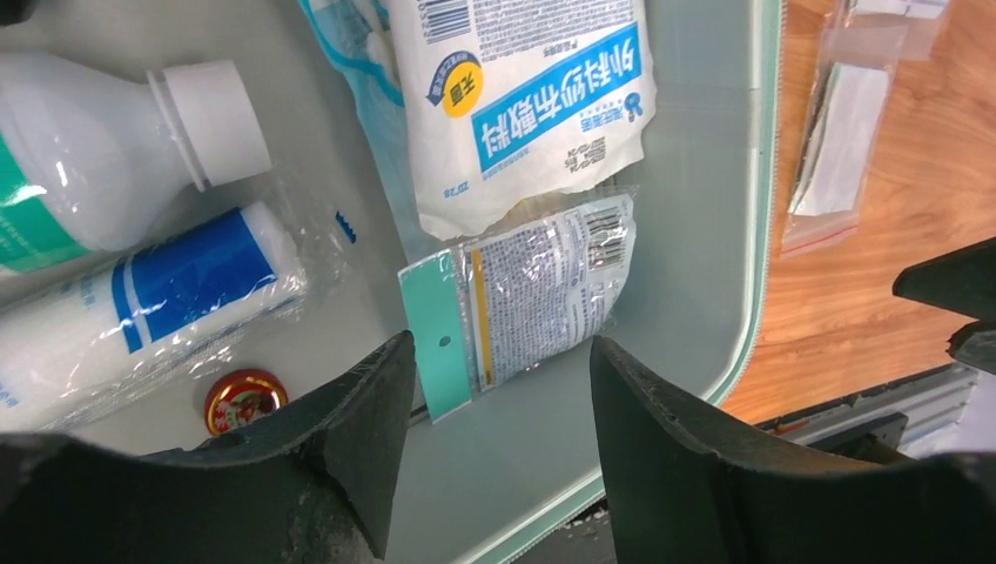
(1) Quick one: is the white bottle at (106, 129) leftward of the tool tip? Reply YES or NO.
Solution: YES
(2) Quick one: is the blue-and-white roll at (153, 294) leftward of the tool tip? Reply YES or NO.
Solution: YES
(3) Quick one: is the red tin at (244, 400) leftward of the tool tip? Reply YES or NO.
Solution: YES
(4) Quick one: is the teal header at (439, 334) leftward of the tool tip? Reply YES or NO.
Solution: YES
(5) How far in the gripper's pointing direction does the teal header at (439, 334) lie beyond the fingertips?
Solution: 2.3 centimetres
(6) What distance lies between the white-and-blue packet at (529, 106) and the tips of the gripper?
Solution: 7.2 centimetres
